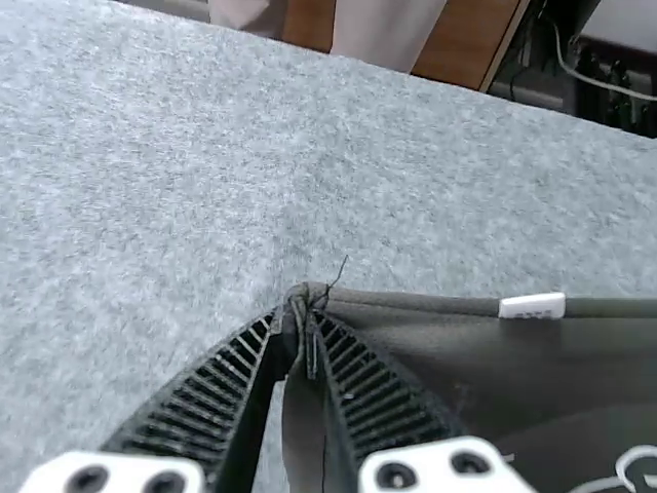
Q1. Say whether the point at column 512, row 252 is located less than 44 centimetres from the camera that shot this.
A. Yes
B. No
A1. A. Yes

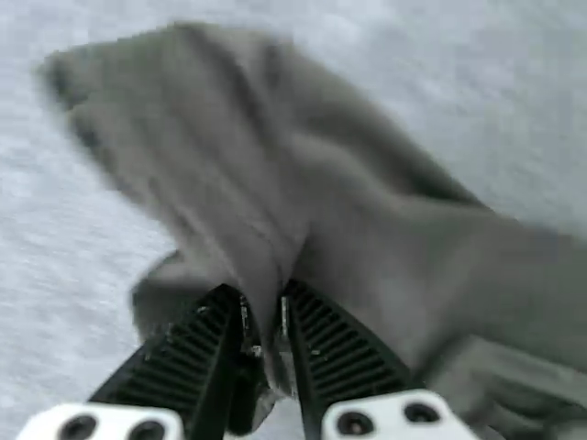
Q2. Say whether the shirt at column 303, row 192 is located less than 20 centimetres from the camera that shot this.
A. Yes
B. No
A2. A. Yes

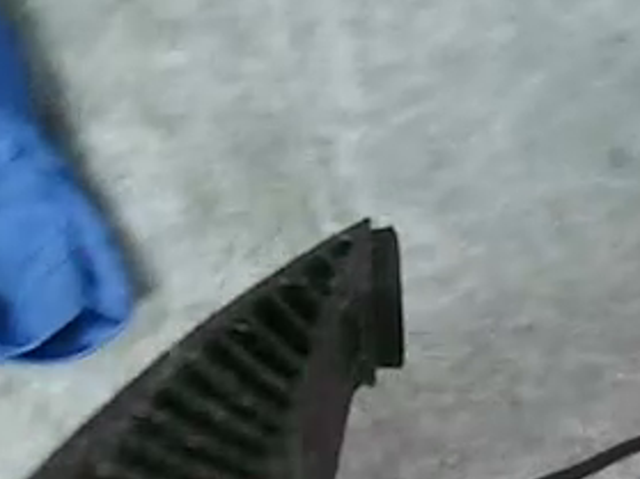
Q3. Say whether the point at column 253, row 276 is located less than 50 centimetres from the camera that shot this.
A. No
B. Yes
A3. B. Yes

